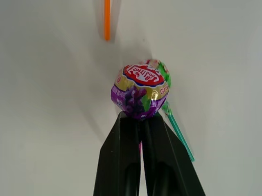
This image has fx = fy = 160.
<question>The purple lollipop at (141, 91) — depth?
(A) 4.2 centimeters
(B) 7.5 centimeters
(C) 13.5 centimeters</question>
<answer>B</answer>
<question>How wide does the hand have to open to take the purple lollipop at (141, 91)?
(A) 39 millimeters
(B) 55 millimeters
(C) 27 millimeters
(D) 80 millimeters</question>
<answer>C</answer>
